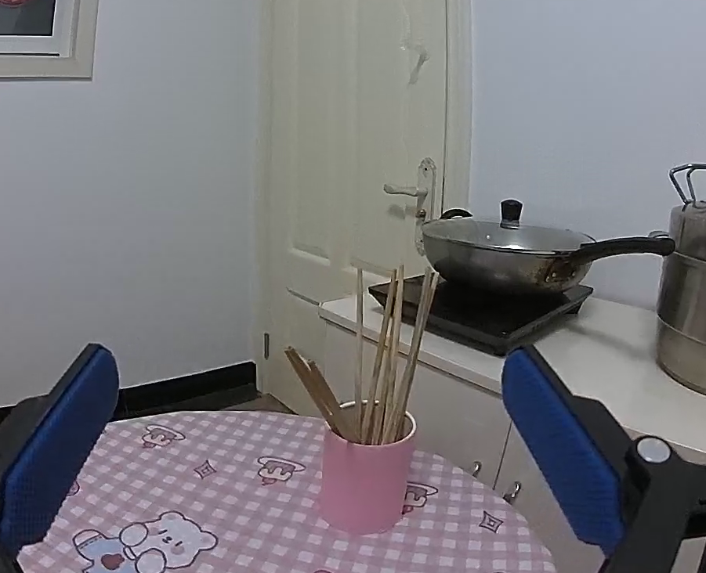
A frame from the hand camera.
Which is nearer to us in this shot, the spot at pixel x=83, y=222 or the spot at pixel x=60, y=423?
the spot at pixel x=60, y=423

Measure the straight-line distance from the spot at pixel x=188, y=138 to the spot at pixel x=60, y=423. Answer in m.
1.73m

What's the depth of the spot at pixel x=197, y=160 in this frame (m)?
1.68m

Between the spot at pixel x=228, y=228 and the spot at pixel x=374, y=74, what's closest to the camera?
the spot at pixel x=374, y=74

